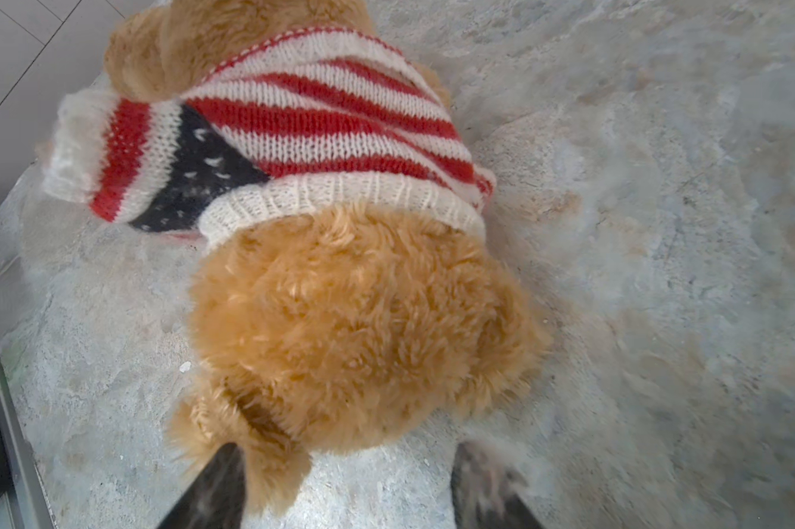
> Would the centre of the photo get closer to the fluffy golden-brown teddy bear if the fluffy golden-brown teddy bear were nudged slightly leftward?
No.
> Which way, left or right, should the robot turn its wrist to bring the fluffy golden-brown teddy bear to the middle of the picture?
Left.
